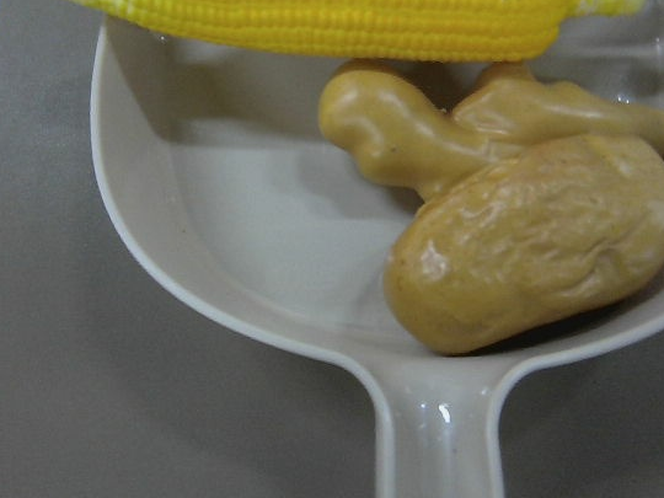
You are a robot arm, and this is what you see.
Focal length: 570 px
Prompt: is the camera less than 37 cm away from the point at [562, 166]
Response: yes

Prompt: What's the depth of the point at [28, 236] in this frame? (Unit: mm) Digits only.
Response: 226

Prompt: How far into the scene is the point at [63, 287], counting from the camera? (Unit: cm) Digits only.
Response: 22.1

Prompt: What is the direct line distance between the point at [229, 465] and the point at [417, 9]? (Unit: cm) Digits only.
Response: 17.0

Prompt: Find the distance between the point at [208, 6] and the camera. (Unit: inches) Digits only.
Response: 7.3

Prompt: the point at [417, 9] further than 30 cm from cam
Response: no

